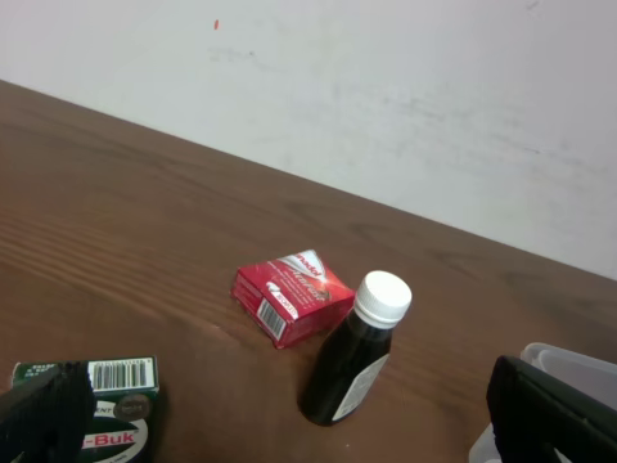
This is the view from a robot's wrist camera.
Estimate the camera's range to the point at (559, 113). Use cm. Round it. 55
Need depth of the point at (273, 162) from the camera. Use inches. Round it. 25
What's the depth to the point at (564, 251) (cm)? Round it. 64
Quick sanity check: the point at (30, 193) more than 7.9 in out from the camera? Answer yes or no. yes
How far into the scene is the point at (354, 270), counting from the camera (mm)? 463
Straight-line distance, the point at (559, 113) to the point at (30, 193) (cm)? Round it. 63
